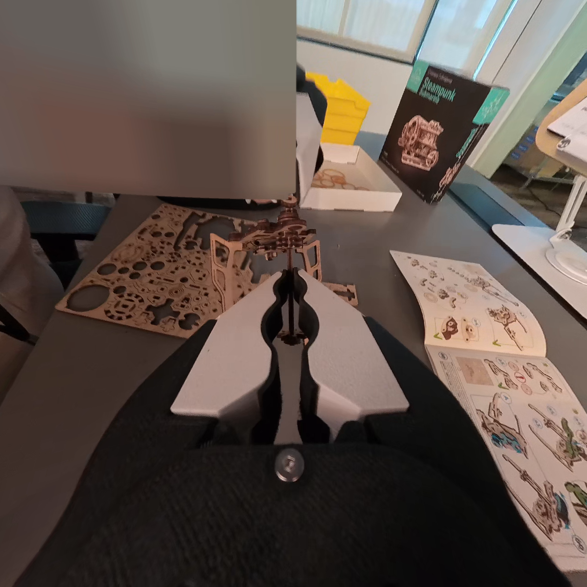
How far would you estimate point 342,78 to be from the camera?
2.371 meters

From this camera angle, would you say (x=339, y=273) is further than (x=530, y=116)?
No

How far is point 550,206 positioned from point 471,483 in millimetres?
3913

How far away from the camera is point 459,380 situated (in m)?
0.229

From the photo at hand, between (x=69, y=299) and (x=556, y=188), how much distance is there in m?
4.730

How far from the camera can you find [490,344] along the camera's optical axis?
259 millimetres

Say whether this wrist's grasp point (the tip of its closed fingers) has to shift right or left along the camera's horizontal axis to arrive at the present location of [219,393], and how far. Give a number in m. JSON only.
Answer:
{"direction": "left", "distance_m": 0.019}

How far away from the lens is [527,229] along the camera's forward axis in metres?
0.460

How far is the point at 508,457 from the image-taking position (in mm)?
192

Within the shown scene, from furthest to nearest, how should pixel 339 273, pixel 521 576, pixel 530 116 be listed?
pixel 530 116, pixel 339 273, pixel 521 576

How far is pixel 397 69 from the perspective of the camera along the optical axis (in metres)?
2.388

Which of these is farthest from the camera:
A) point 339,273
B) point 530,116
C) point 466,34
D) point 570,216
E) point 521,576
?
point 530,116

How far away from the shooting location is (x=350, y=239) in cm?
34.9

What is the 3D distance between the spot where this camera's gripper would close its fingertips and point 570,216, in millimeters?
522

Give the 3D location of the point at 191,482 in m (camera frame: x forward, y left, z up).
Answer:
(0.048, 0.020, -0.037)

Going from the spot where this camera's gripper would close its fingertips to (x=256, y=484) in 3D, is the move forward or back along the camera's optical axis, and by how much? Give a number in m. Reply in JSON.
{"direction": "back", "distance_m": 0.106}

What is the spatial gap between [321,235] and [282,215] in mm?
220

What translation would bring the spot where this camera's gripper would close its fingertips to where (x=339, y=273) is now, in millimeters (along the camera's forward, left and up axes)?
(146, -58, 11)

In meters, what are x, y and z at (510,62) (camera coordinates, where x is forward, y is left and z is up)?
(2.391, -2.103, 2.240)

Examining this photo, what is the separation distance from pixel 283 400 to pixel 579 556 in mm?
215

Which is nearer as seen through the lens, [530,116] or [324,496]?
[324,496]

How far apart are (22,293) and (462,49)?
3.702m

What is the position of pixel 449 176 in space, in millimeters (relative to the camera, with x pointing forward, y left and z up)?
(425, -269, 202)

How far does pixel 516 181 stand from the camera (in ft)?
9.809

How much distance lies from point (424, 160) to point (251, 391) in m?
0.539

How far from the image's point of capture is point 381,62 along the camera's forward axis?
2328mm

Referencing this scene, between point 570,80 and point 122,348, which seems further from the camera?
point 570,80
